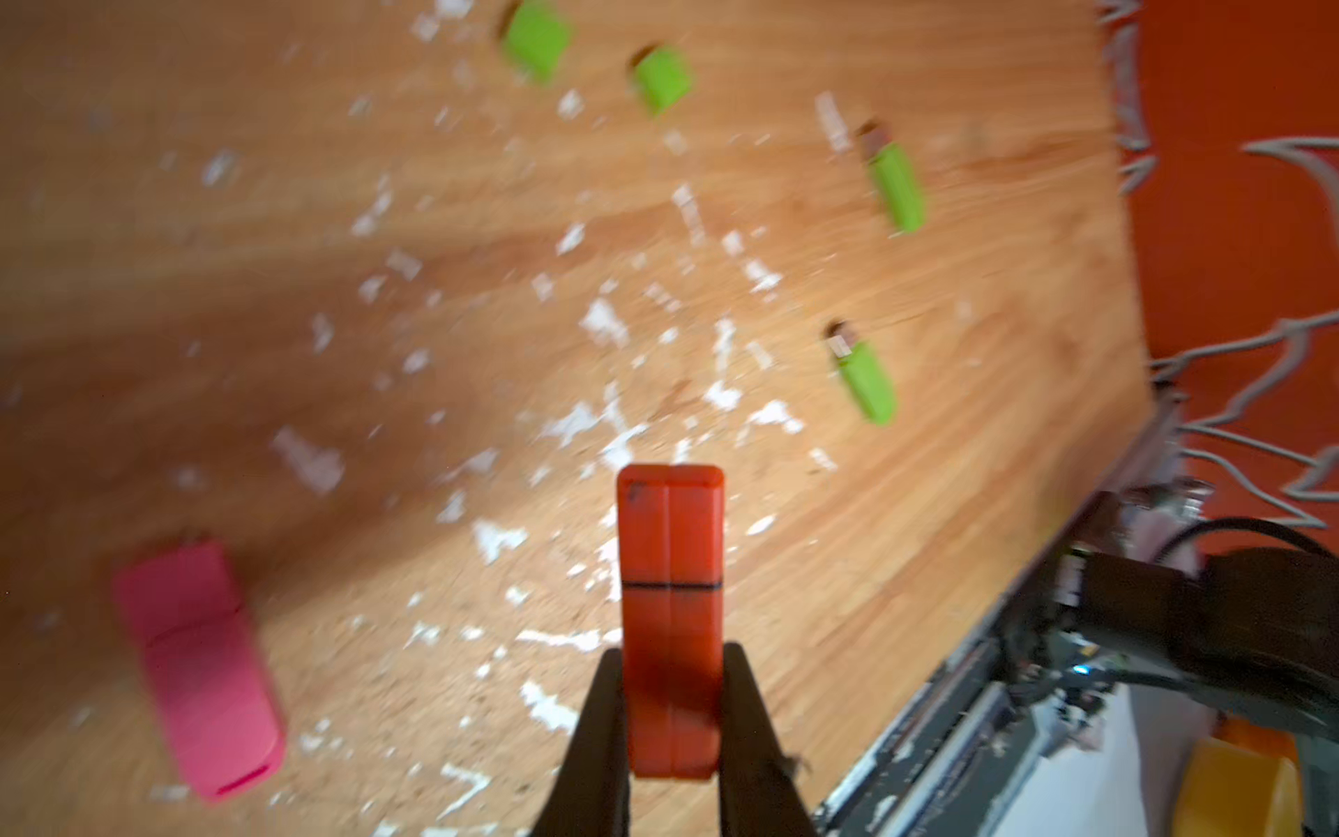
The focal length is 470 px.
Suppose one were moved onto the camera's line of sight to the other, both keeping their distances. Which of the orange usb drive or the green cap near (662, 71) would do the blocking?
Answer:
the orange usb drive
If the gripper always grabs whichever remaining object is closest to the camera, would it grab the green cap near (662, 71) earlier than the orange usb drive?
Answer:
no
